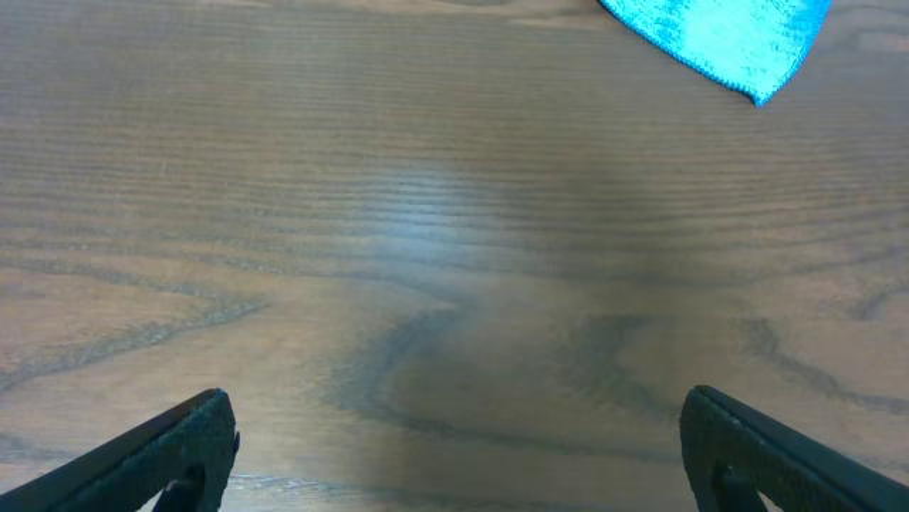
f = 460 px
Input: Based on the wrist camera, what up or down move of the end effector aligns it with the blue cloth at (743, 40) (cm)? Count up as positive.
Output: +7.4
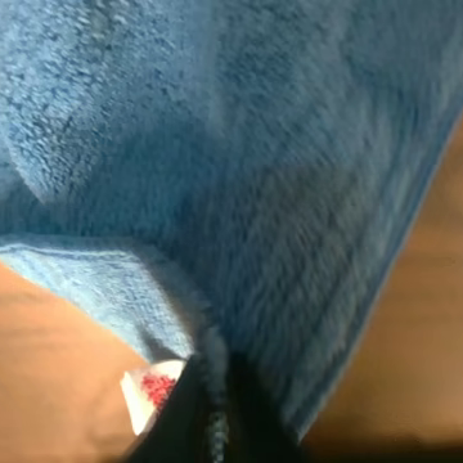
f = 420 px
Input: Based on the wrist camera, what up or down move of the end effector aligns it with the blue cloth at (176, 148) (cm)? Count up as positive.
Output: +3.4
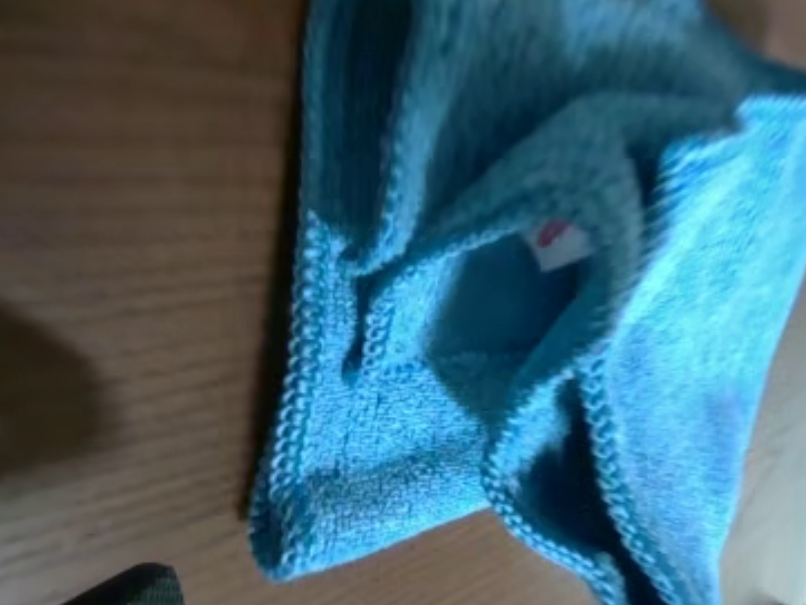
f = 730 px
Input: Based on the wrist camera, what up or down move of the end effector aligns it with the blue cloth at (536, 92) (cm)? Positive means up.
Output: +5.8
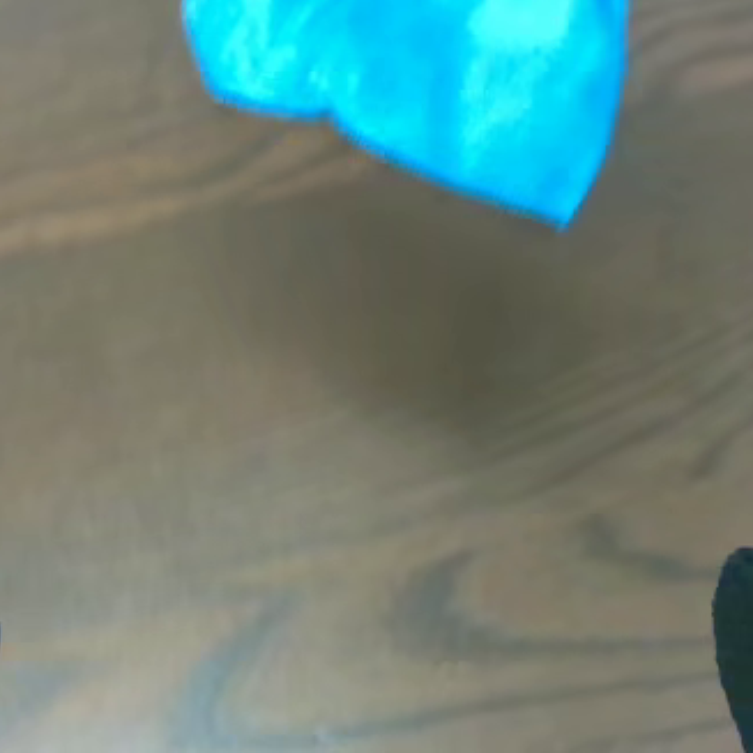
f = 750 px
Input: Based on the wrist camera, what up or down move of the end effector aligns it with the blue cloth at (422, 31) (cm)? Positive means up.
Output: +5.5
